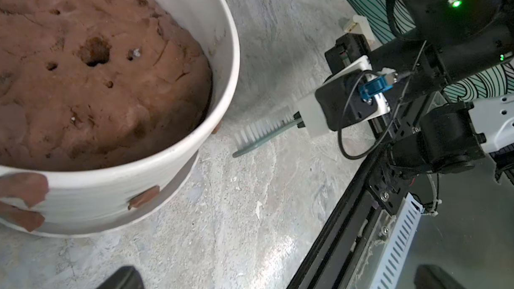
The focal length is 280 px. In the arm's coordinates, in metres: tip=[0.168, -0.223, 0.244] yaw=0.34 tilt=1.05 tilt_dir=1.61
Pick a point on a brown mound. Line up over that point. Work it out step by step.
Brown mound: at (56, 72)
Going straight down, the gripper lands at: (168, 283)
Gap right in the image: about -0.115 m
Gap up in the image: about 0.120 m
Image right, in the arm's axes = (cos(yaw), sin(yaw)) = (cos(0.34), sin(0.34)) = (0.943, 0.333)
Image up, in the arm's axes = (-sin(yaw), cos(yaw)) = (-0.333, 0.943)
Move = gap right * image right + gap up * image up = -0.115 * (0.943, 0.333) + 0.120 * (-0.333, 0.943) = (-0.148, 0.075) m
New position = tip + move = (0.168, -0.223) + (-0.148, 0.075) = (0.020, -0.148) m
Length of the move = sqrt((-0.148)^2 + 0.075^2) = 0.166 m
Lined up already (within 0.02 m)? 0.166 >= 0.02, so no
